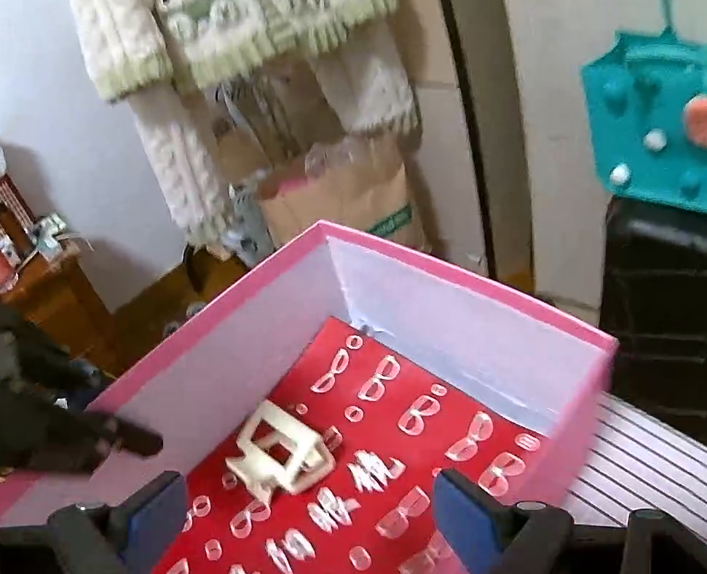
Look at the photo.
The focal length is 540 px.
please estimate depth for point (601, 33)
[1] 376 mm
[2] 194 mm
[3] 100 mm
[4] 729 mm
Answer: 4
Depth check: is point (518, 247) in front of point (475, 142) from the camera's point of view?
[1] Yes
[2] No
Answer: 2
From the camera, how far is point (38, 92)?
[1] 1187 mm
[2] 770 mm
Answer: 1
